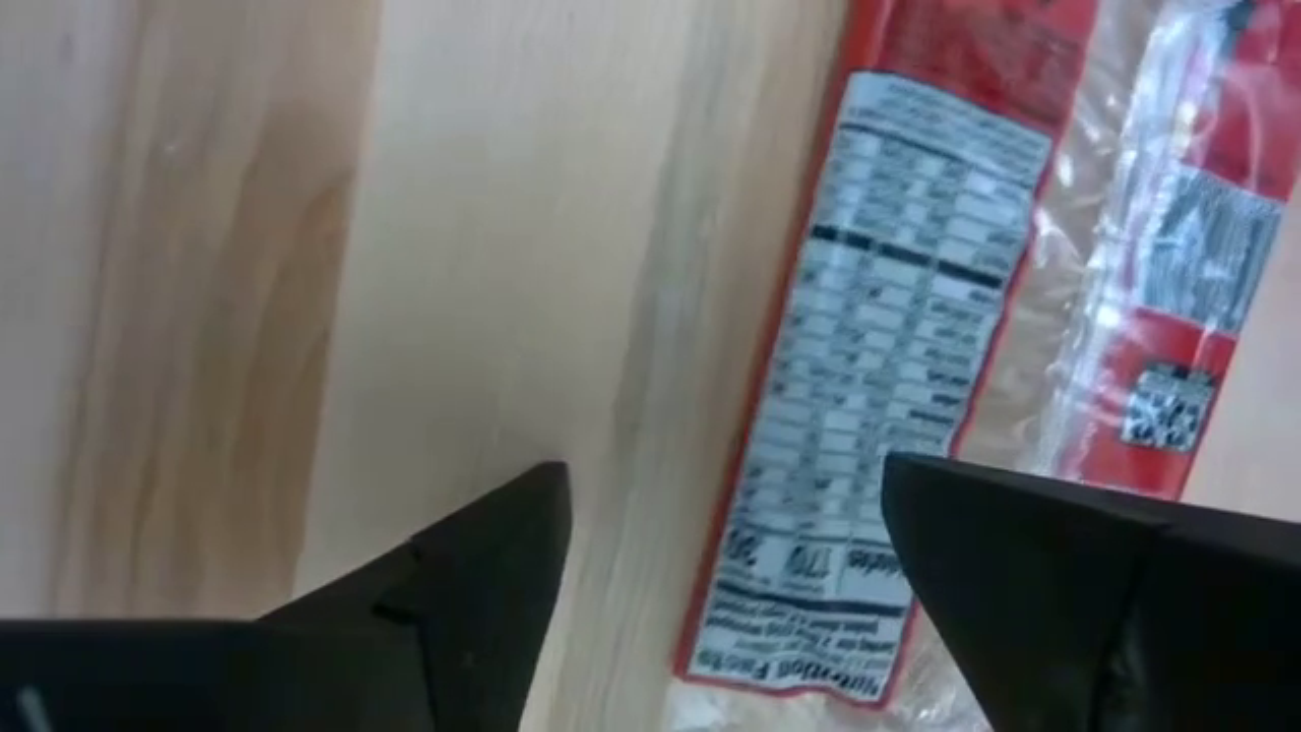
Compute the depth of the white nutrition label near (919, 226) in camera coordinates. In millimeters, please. 108 mm
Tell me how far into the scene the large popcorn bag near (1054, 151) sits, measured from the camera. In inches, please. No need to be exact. 5 in
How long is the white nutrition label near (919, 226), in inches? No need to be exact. 4 in
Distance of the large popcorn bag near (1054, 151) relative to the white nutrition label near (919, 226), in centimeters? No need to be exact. 3 cm
